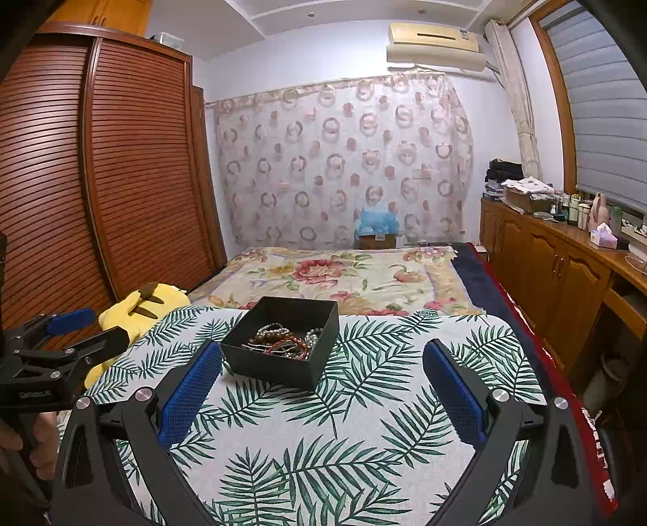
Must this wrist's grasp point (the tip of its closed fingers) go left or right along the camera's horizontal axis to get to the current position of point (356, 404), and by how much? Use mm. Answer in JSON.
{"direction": "right", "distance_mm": 38}

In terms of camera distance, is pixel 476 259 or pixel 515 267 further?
pixel 515 267

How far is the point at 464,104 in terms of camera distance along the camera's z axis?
153.3 centimetres

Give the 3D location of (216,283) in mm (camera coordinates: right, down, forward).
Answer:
(-526, 50, 1163)

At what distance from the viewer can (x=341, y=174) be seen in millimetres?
2032

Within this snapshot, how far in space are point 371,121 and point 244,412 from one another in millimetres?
2163

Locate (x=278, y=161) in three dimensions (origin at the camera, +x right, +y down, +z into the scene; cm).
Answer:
(-39.2, -99.5, 205.3)

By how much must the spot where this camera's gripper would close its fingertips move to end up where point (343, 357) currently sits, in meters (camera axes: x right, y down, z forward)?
(0.029, 0.082, 0.205)

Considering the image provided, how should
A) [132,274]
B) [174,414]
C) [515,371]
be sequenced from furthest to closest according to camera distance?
[132,274], [515,371], [174,414]

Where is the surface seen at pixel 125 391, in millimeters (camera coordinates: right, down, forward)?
(-318, 191, 271)

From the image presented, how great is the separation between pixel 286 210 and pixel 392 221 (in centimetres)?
95.9

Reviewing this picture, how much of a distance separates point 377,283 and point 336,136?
56.34 inches

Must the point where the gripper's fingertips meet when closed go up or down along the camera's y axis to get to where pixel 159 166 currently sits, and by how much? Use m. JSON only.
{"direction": "up", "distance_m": 0.559}

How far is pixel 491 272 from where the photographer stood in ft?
3.44

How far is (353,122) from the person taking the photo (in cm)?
182.2

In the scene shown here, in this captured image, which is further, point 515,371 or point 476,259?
point 476,259

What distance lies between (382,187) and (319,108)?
2.921ft

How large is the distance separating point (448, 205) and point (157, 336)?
2.19 meters

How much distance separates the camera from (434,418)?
21.9 cm

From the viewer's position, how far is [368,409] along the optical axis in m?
0.25

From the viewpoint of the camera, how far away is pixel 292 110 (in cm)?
184.0

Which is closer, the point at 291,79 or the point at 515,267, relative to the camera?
the point at 515,267

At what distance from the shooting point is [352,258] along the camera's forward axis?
55.62 inches

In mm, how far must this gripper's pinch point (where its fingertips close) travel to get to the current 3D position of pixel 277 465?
175

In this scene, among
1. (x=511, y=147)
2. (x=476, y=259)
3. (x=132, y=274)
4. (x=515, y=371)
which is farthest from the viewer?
(x=511, y=147)

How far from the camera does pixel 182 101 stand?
39.47 inches

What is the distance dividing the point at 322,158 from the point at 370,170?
424 millimetres
